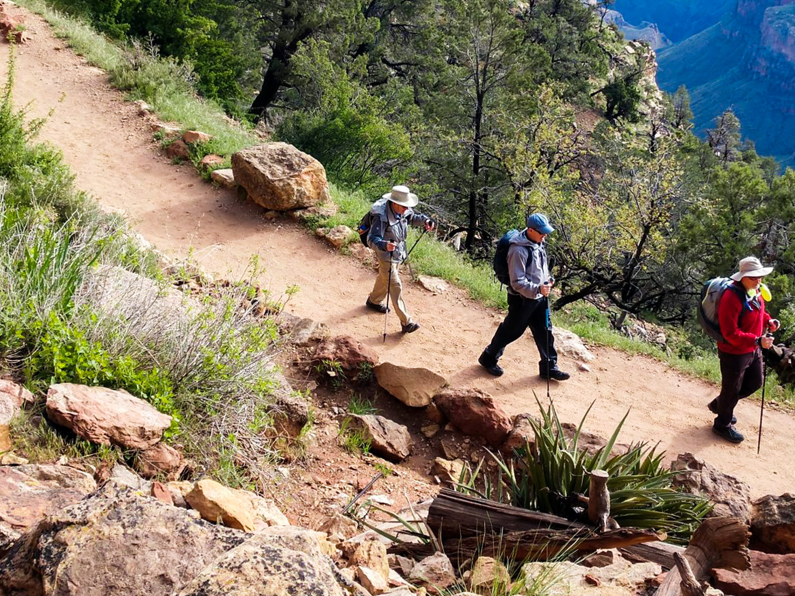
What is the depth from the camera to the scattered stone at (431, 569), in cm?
409.8
